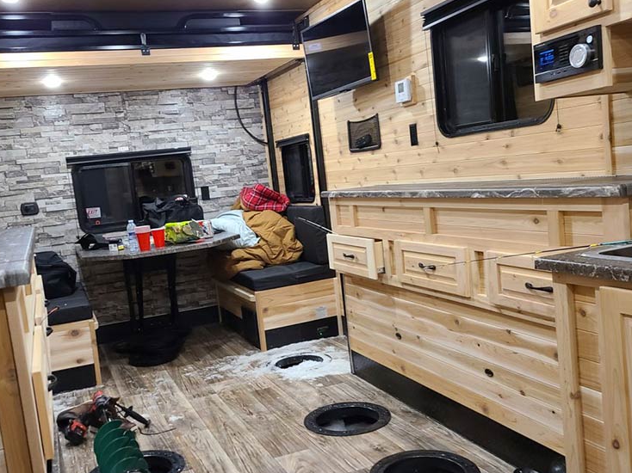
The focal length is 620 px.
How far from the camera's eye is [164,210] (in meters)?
5.47

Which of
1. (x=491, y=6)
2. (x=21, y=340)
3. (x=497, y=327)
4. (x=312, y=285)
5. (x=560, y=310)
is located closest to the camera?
(x=21, y=340)

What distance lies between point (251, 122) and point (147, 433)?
11.7ft

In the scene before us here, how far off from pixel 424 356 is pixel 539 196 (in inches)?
48.4

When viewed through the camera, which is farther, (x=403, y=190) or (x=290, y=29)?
(x=290, y=29)

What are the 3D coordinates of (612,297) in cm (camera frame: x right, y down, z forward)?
(77, 16, 165)

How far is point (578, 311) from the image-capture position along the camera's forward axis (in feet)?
6.01

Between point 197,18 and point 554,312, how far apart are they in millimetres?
3822

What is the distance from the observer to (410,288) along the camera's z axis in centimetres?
323

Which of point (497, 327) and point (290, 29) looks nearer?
point (497, 327)

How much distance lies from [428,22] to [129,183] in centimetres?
321

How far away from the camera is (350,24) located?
4.19 m

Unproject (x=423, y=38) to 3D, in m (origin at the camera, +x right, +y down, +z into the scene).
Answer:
(0.63, -1.17, 3.75)

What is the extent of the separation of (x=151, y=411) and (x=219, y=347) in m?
1.32

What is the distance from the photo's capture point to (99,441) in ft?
9.35

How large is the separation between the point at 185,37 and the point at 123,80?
723 mm

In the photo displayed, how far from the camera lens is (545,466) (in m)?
2.52

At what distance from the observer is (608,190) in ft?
6.63

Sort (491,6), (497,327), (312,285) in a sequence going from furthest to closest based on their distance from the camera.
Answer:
(312,285) → (491,6) → (497,327)

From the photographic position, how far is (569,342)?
188 cm

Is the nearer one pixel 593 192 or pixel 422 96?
pixel 593 192

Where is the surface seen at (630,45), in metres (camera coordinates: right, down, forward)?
(1.02, -0.62, 2.10)

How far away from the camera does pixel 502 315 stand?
265 centimetres
